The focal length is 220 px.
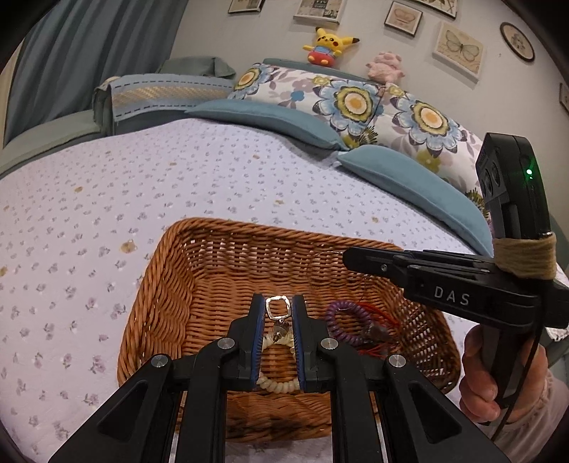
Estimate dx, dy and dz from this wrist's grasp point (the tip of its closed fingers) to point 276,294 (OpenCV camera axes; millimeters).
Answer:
(-4, 19, 98)

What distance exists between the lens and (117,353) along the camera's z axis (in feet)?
0.444

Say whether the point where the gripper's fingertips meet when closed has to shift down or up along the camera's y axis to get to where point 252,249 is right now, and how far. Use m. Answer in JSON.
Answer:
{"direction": "up", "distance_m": 0.029}

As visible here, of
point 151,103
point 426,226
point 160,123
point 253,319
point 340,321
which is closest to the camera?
point 253,319

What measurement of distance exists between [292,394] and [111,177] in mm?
473

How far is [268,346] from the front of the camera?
6.81 inches

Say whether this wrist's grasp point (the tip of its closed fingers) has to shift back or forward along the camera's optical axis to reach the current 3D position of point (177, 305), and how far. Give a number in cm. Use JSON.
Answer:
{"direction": "forward", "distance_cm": 4.1}

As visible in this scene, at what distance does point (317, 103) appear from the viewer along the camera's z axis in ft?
2.466

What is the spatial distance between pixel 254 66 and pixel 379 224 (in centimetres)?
107.5

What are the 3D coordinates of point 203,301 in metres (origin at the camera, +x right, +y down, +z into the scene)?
(-0.074, 0.056, 0.200)

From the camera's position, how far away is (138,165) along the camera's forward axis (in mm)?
396

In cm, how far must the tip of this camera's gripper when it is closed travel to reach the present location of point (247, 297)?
9.4

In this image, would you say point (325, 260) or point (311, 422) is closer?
point (311, 422)

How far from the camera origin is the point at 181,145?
535mm

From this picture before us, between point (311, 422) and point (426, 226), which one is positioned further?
point (426, 226)

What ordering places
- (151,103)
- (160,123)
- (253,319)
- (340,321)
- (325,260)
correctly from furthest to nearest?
(160,123) > (151,103) > (325,260) > (340,321) > (253,319)

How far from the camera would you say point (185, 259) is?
0.203 meters

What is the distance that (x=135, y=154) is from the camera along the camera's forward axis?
43.8 centimetres

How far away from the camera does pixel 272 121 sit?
2.128ft

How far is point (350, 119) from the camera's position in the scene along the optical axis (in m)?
0.749

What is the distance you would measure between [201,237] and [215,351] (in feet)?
0.525

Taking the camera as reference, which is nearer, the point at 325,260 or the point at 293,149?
the point at 325,260

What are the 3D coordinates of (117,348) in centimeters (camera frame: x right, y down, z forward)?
(-14.4, 9.3, 13.8)

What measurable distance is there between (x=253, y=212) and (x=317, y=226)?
11.5 cm

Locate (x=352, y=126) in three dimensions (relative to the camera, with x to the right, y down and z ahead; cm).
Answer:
(29.1, -46.6, 75.6)

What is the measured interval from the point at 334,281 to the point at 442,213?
20.54 inches

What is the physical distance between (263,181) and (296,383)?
1.413 feet
